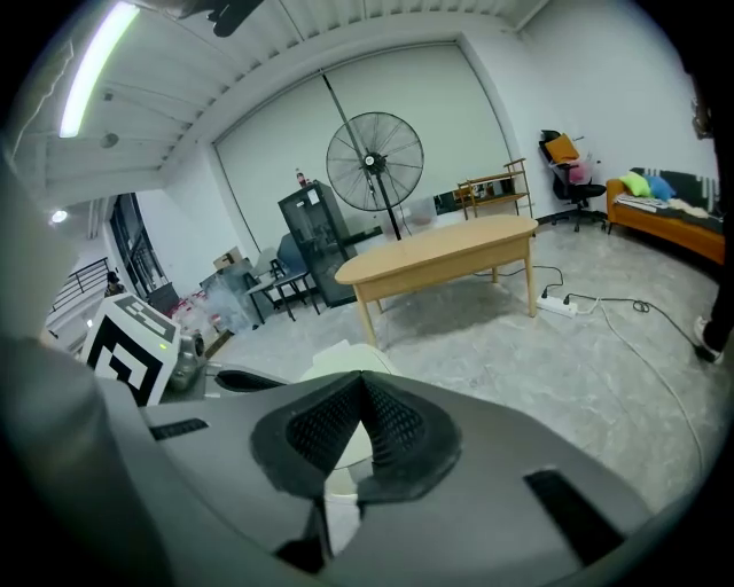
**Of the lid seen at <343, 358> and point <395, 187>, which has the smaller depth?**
lid seen at <343, 358>

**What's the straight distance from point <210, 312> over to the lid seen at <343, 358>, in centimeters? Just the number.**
254

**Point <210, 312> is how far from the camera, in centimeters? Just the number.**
188

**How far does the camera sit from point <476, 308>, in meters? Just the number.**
0.91

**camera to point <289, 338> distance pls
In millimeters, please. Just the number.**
1398

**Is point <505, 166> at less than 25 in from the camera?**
no

